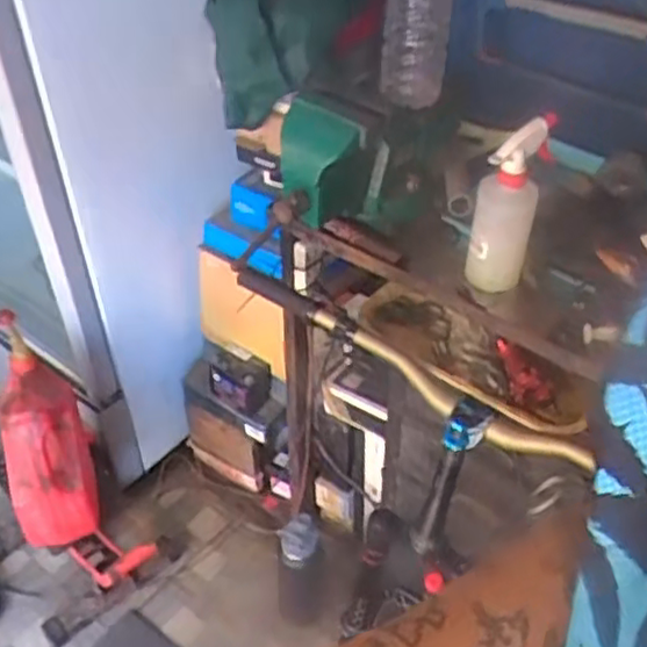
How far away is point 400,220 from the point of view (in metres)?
1.168

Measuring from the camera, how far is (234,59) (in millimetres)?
1292

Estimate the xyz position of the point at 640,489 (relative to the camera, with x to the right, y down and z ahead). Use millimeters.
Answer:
(148, 77, 361)

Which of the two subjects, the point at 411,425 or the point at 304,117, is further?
the point at 411,425

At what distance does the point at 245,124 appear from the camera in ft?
4.350

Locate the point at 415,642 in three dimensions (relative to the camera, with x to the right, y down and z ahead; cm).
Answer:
(4.8, 16.8, 41.2)

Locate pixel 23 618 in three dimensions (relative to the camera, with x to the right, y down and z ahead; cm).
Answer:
(-61.3, 60.4, 162.3)

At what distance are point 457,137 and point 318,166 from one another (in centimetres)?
30.8

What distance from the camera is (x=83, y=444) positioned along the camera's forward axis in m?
1.469

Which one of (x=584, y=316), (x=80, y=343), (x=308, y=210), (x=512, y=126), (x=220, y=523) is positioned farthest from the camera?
(x=220, y=523)

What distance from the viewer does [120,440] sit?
1.765 m

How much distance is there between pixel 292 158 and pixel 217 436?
2.846 feet

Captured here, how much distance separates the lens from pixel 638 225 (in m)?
1.085

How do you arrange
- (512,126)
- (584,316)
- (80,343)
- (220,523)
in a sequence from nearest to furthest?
(584,316)
(512,126)
(80,343)
(220,523)

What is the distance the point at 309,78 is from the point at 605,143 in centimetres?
51.3

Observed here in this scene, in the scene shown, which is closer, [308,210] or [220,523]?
[308,210]

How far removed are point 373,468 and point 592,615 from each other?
3.823 ft

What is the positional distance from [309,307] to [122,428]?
2.746 ft

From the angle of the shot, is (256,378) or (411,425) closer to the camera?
(411,425)

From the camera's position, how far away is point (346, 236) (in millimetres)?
1059

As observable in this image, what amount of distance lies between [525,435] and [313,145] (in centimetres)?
44.5

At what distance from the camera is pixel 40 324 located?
5.411 feet

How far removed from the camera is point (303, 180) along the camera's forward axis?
3.288ft
